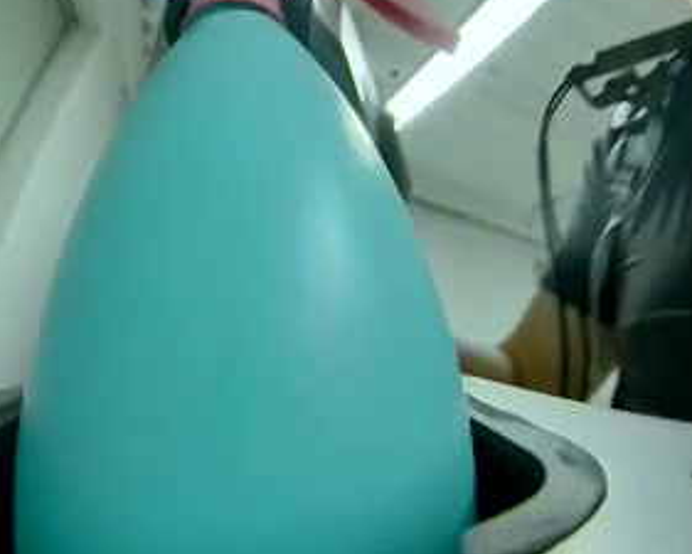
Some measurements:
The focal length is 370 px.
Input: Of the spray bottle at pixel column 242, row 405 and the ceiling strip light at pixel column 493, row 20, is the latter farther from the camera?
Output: yes
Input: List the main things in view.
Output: A teal bottle, a white tabletop, a person in dark clothing, black cables, a bright ceiling light and pale walls are in view.
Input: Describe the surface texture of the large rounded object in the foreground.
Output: Smooth and slightly glossy
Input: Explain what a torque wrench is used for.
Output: A torque wrench is used to tighten a nut or bolt to a specific torque.
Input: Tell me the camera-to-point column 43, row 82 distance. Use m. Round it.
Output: Looking through the camera, point column 43, row 82 is about 1.3 m away.
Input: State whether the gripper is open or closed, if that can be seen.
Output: It can't be told for sure, because the gripper's jaws aren't clearly visible.
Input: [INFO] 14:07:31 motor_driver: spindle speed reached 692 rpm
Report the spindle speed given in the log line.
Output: 692 rpm
